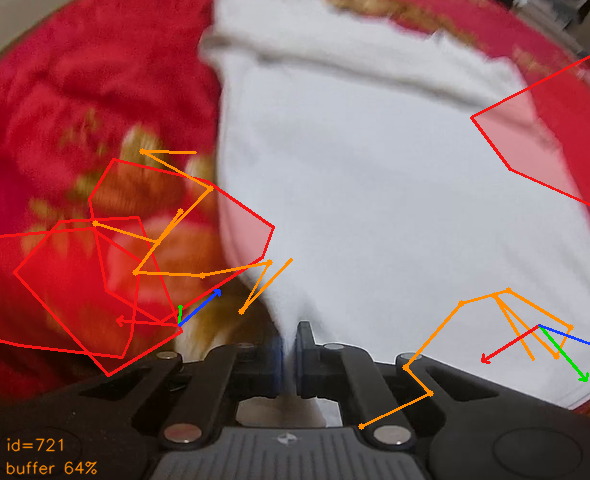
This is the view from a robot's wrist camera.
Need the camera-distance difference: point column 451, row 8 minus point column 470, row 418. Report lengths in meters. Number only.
0.702
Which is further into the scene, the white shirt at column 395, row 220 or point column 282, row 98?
point column 282, row 98
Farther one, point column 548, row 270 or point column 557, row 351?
point column 548, row 270
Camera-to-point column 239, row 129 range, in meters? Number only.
0.246
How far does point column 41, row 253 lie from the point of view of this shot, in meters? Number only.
0.172
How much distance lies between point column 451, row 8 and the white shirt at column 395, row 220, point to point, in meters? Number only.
0.890
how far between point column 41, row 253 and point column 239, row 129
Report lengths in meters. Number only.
0.157
